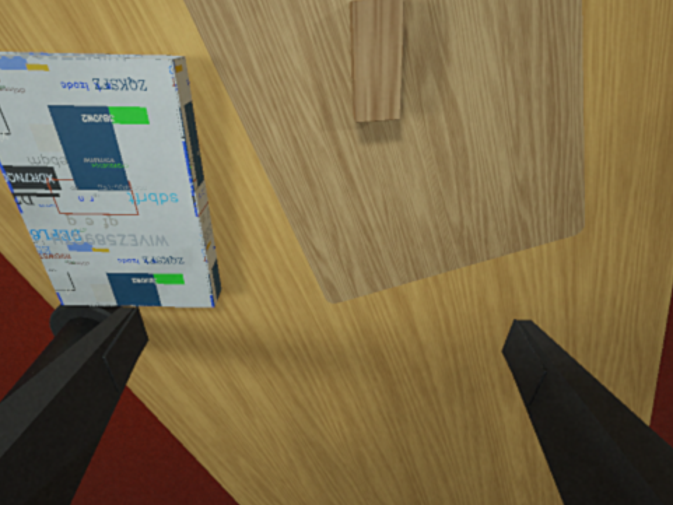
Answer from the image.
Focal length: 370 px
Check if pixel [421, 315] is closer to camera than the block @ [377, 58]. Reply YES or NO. NO
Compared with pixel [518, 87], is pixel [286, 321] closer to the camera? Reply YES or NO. NO
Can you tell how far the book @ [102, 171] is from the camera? 31.9 centimetres from the camera.
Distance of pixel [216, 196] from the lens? Roughly 36.8 centimetres from the viewpoint.
